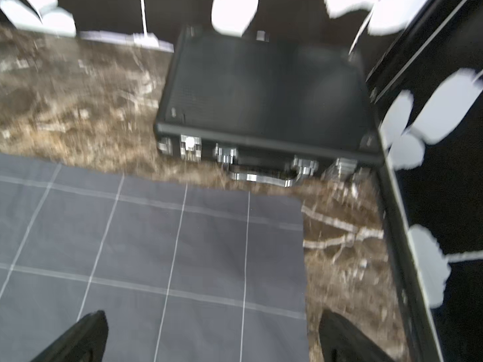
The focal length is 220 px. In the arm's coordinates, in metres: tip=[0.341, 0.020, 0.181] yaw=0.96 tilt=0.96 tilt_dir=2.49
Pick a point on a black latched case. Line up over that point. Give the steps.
Black latched case: at (267, 93)
Going straight down, the gripper lands at: (201, 321)
Offset right in the picture: about 0.083 m
Offset up in the picture: about 0.262 m
Picture right, in the arm's axes = (cos(yaw), sin(yaw)) = (cos(0.96), sin(0.96)) = (0.574, 0.819)
Picture up, in the arm's axes = (-sin(yaw), cos(yaw)) = (-0.819, 0.574)
Move = offset right * picture right + offset up * picture up = 0.083 * (0.574, 0.819) + 0.262 * (-0.819, 0.574) = (-0.167, 0.218) m
New position = tip + move = (0.341, 0.020) + (-0.167, 0.218) = (0.174, 0.238) m
Distance to move = sqrt((-0.167)^2 + 0.218^2) = 0.275 m
Lined up before moving (within 0.02 m)? 0.275 >= 0.02, so no
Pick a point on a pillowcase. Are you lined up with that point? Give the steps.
Pillowcase: at (101, 248)
Going straight down, the gripper lands at: (201, 321)
Offset right in the picture: about -0.123 m
Offset up in the picture: about 0.073 m
Picture right, in the arm's axes = (cos(yaw), sin(yaw)) = (cos(0.96), sin(0.96)) = (0.574, 0.819)
Picture up, in the arm's axes = (-sin(yaw), cos(yaw)) = (-0.819, 0.574)
Move = offset right * picture right + offset up * picture up = -0.123 * (0.574, 0.819) + 0.073 * (-0.819, 0.574) = (-0.130, -0.059) m
New position = tip + move = (0.341, 0.020) + (-0.130, -0.059) = (0.211, -0.039) m
Distance to move = sqrt((-0.130)^2 + (-0.059)^2) = 0.143 m
Lined up (within 0.02 m)? 0.143 >= 0.02, so no
